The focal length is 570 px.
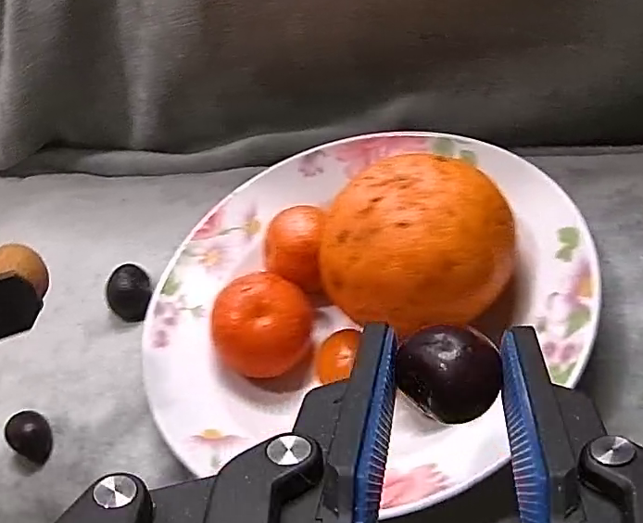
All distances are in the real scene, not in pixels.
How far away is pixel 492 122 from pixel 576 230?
0.329 feet

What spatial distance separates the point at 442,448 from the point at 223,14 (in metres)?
0.22

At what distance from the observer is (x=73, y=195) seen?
1.262 ft

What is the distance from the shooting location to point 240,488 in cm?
7.7

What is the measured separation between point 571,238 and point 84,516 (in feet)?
0.59

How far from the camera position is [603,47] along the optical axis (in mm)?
220

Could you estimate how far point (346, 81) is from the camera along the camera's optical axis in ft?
0.94

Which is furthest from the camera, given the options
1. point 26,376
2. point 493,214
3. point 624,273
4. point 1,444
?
point 26,376

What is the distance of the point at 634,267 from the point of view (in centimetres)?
20.6

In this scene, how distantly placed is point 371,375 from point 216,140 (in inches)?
10.99

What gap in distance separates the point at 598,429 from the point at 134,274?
0.24 meters

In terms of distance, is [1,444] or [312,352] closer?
[312,352]

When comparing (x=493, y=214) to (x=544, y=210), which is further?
(x=544, y=210)

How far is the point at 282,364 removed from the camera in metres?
0.21

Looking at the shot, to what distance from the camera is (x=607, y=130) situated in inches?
9.86

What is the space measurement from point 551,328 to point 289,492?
0.431ft

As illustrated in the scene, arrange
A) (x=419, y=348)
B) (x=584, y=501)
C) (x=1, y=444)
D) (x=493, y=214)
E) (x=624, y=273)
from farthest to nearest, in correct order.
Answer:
1. (x=1, y=444)
2. (x=624, y=273)
3. (x=493, y=214)
4. (x=419, y=348)
5. (x=584, y=501)

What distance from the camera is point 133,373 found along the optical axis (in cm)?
26.0

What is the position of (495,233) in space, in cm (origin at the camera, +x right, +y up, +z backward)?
(5.7, 0.9, -18.3)

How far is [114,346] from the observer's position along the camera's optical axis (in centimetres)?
27.6

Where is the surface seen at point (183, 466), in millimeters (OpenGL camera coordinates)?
(-58, -83, -217)

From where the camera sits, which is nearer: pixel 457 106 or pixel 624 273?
pixel 624 273

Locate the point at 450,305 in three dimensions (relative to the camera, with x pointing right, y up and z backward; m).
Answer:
(0.041, -0.014, -0.181)
